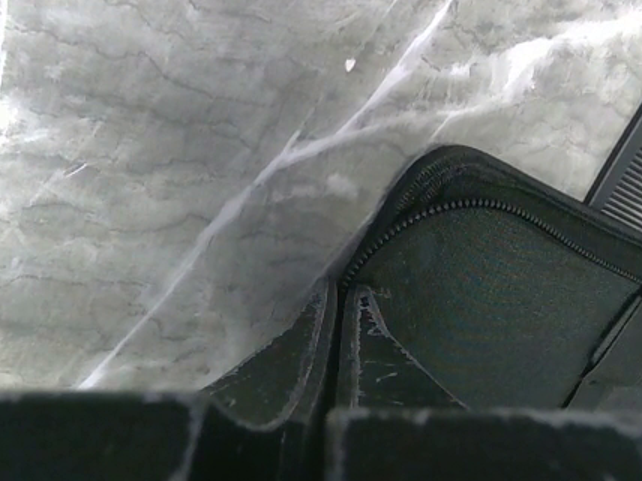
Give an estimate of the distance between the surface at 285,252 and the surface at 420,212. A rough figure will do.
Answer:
Approx. 4 centimetres.
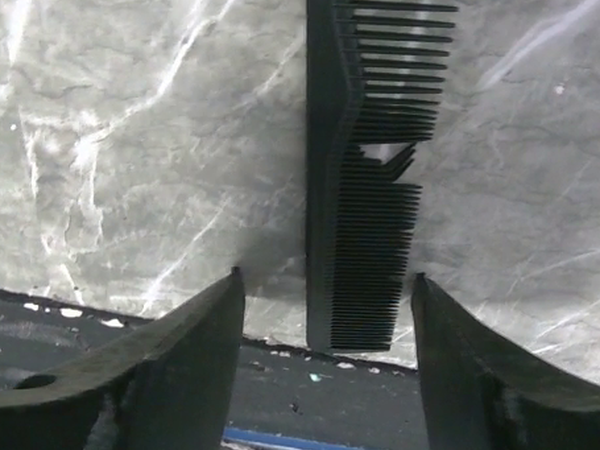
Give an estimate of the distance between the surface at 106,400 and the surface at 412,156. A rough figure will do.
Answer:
Approx. 8 centimetres.
